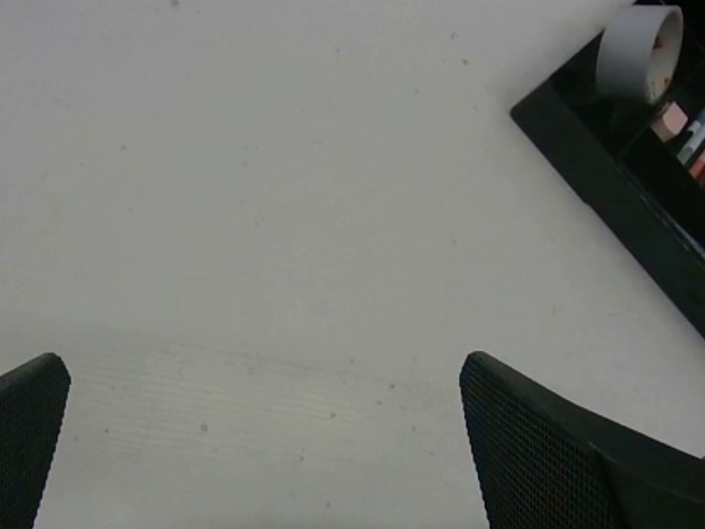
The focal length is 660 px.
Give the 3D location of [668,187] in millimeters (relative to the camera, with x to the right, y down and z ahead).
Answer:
(277, -67, 611)

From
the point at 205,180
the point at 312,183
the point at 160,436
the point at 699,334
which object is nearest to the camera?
the point at 160,436

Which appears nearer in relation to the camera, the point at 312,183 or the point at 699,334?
the point at 312,183

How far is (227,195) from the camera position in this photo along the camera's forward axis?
0.447 metres

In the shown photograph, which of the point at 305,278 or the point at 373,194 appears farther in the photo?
the point at 373,194

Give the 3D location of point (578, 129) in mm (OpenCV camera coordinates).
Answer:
(184, -110, 563)

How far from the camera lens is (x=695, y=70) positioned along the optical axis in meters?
0.730

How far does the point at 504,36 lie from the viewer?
25.17 inches

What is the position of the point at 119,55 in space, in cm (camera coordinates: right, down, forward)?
(-16.1, -14.4, 44.9)

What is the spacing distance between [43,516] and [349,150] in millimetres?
326

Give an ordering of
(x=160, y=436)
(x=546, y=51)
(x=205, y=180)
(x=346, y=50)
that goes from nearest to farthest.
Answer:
(x=160, y=436) → (x=205, y=180) → (x=346, y=50) → (x=546, y=51)

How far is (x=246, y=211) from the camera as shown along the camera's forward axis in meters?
0.449

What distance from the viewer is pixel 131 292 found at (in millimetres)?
393

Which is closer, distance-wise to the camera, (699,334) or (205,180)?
(205,180)

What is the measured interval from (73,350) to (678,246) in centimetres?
47.9

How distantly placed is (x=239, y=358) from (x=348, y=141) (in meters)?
0.195

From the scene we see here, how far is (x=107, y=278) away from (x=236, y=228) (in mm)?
93

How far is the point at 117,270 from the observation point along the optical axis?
1.292 feet

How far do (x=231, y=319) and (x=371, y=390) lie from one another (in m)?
0.106

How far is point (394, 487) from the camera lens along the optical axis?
425mm

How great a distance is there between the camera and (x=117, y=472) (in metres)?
0.353

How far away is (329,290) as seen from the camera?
1.495 ft

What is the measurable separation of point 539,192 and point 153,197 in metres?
0.332
